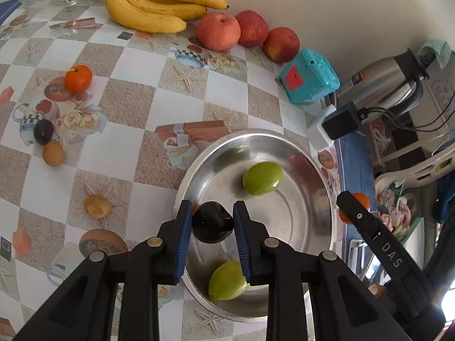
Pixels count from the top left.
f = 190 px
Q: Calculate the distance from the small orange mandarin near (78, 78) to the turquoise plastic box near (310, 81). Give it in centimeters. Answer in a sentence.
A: Between the small orange mandarin near (78, 78) and the turquoise plastic box near (310, 81), the distance is 33.0 cm.
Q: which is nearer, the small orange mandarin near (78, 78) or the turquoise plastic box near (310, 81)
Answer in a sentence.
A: Looking at the small orange mandarin near (78, 78) and the turquoise plastic box near (310, 81), what sits nearer the lens is the small orange mandarin.
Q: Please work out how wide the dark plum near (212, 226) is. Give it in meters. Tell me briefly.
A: The width of the dark plum near (212, 226) is 0.026 m.
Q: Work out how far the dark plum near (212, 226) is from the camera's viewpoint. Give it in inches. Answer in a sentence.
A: The z-distance from the camera to the dark plum near (212, 226) is 4.3 in.
